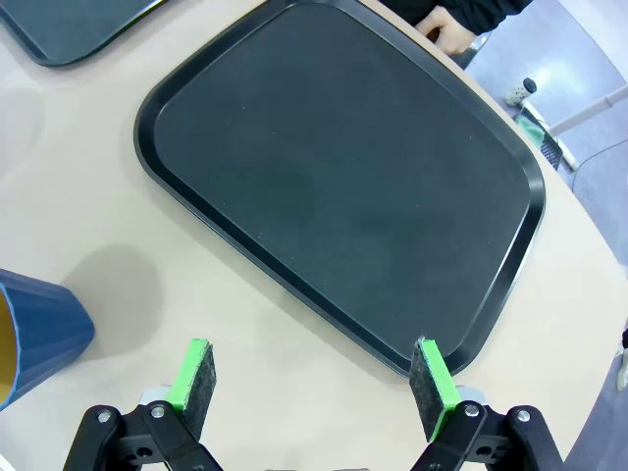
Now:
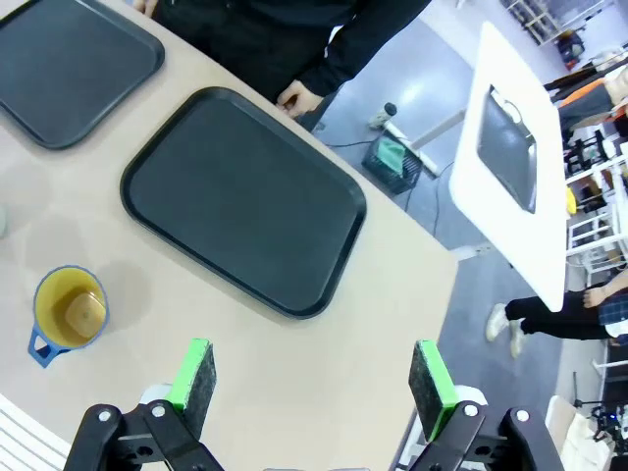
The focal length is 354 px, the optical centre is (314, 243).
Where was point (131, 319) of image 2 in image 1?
[129, 344]
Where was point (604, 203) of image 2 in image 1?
out of view
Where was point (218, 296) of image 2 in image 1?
[285, 326]
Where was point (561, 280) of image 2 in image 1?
out of view
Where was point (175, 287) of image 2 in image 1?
[209, 300]
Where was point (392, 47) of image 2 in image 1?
[527, 21]
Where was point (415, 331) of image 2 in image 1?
[573, 394]
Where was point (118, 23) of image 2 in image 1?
out of view
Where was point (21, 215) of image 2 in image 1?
out of view
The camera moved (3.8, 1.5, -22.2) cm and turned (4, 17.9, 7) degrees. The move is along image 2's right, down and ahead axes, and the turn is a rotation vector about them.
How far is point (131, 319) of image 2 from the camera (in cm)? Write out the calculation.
Same point in image 1: (129, 344)
Lens distortion: too large to triangulate
Depth by eye ≈ 39.5 cm
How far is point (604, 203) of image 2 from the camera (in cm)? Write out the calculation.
Same point in image 1: out of view, so can't triangulate
Depth by eye ≈ 337.3 cm
